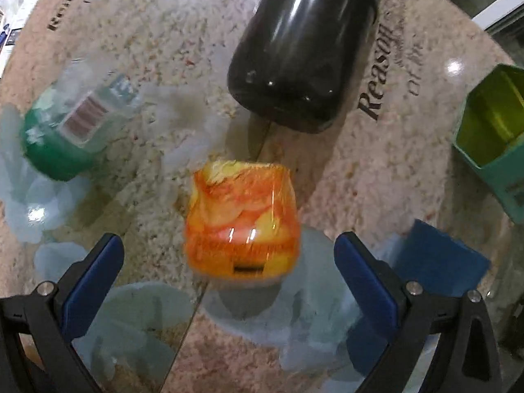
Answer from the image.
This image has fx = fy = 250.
[INFO] the orange jar at pixel (243, 230) depth estimate: 4.0 inches
[INFO] the orange jar at pixel (243, 230) aperture needed: 2.0 inches
